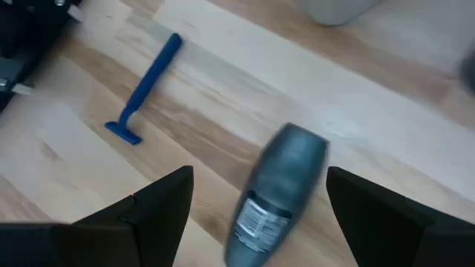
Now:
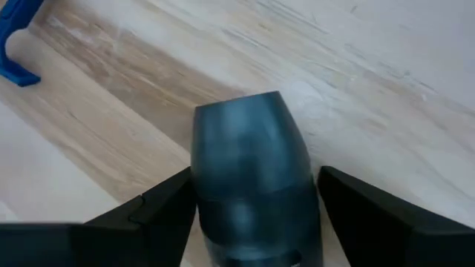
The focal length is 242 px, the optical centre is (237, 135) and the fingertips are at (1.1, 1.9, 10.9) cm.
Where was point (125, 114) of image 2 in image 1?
[194, 162]
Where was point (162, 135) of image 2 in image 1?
[218, 176]
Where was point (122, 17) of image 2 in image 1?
[192, 102]
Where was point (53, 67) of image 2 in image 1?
[152, 134]
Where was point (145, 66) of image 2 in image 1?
[206, 132]
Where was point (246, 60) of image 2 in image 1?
[267, 131]
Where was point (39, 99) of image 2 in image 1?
[143, 153]
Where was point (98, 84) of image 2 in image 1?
[178, 143]
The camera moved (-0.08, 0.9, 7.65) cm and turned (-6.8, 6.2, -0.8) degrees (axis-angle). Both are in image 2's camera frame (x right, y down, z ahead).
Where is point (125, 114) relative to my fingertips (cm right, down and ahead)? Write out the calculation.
Same point in image 1: (194, 162)
Lens distortion: small
With the camera's turn undone = (194, 162) rotated by (6.8, -6.2, 0.8) degrees = (166, 133)
Disparity in x = 166 - 125 = 41 px
Pixels from centre = 166 - 237 = -71 px
Depth = (focal length · move right - pixels from centre · move ahead) / disparity = (242 · (-0.08) - (-71) · 7.65) / 41 = (-19.36 - (-543.15)) / 41 = 523.79 / 41 = 12.8 cm
Right of the camera = (x - centre x) · depth / focal length = (125 - 237) · 12.8 / 242 = -5.9 cm
Down from the camera = (y - centre y) · depth / focal length = (114 - 135) · 12.8 / 242 = -1.1 cm
From the fingertips = (right, down, depth) - fingertips = (-5.9, -1.1, 12.8) - (1.1, 1.9, 10.9) = (-7.0, -3.0, 1.9) cm
Between the fingers? no
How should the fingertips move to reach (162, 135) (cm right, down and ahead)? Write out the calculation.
Same point in image 1: (218, 176)
Lens distortion: small
With the camera's turn undone = (218, 176) rotated by (6.8, -6.2, 0.8) degrees = (191, 147)
Disparity in x = 191 - 162 = 29 px
Pixels from centre = 191 - 237 = -46 px
Depth = (focal length · move right - pixels from centre · move ahead) / disparity = (242 · (-0.08) - (-46) · 7.65) / 29 = (-19.36 - (-351.9)) / 29 = 332.54 / 29 = 11.5 cm
Right of the camera = (x - centre x) · depth / focal length = (162 - 237) · 11.5 / 242 = -3.6 cm
Down from the camera = (y - centre y) · depth / focal length = (135 - 135) · 11.5 / 242 = 0.0 cm
From the fingertips = (right, down, depth) - fingertips = (-3.6, 0.0, 11.5) - (1.1, 1.9, 10.9) = (-4.7, -1.9, 0.6) cm
Between the fingers? maybe
